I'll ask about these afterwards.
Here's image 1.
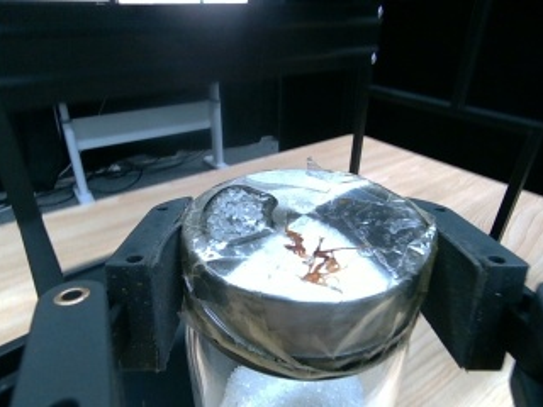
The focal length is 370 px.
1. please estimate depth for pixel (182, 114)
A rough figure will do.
172 centimeters.
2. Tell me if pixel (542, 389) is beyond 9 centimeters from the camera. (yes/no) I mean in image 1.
No.
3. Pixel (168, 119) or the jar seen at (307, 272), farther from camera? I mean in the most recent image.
Pixel (168, 119).
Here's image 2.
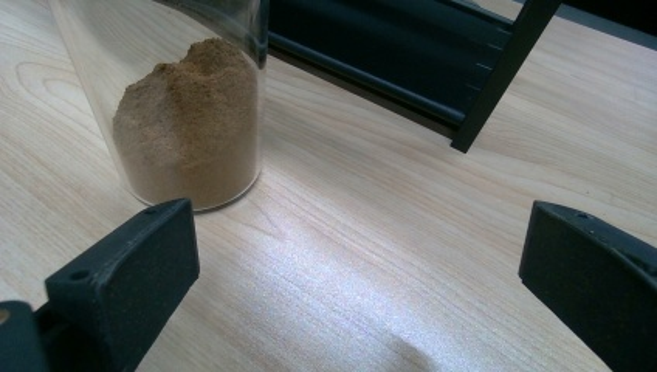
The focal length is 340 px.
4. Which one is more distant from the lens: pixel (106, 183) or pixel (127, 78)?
Pixel (106, 183).
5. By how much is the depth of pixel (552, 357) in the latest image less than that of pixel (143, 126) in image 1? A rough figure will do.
155 centimeters.
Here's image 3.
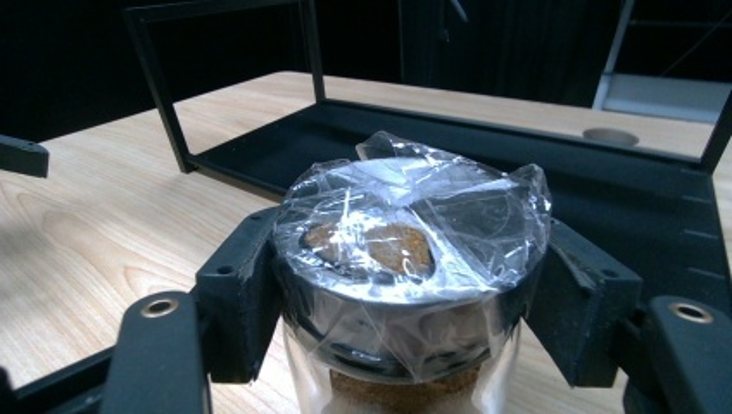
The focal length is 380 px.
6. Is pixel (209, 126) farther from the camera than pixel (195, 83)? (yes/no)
No.
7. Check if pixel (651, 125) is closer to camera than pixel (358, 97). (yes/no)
Yes.
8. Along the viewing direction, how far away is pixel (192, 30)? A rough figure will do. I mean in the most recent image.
117 centimeters.
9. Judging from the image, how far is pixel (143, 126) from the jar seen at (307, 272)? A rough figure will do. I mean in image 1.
171 centimeters.
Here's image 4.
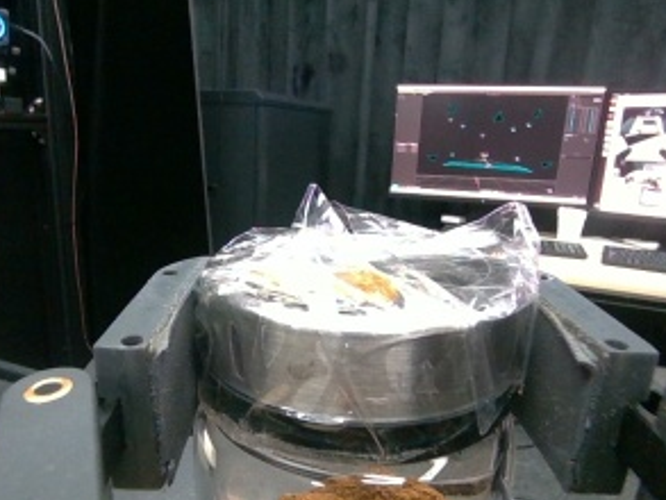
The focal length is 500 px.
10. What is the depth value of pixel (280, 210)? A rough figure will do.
175 centimeters.
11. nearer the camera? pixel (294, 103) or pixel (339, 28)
Pixel (294, 103).
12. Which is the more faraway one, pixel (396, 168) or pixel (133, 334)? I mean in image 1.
Pixel (396, 168).
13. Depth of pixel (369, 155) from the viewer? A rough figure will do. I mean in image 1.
49 centimeters.
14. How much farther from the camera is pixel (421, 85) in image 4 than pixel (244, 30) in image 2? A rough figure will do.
170 centimeters.
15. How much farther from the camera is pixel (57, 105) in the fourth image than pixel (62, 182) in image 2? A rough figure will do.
112 centimeters.
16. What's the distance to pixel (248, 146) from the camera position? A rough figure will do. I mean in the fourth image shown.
152 centimeters.
